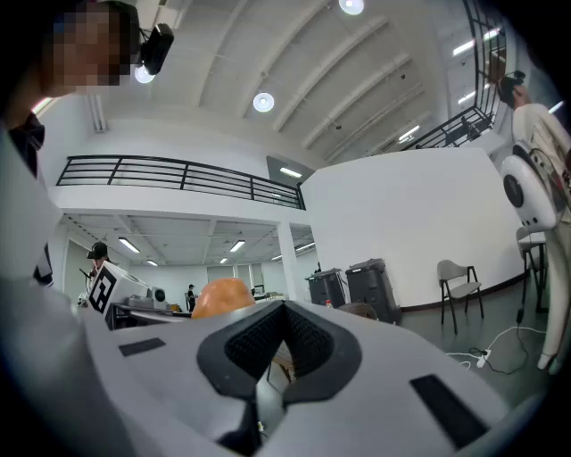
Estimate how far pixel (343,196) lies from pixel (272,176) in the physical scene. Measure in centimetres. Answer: 340.4 centimetres
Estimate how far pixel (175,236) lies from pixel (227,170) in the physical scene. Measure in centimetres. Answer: 229.4 centimetres
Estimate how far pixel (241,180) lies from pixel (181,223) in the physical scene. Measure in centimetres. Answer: 176.9 centimetres
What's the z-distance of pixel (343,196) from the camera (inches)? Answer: 118.9 inches
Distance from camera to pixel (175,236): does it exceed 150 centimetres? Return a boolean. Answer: true
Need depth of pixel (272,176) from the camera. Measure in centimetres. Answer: 537.6 centimetres
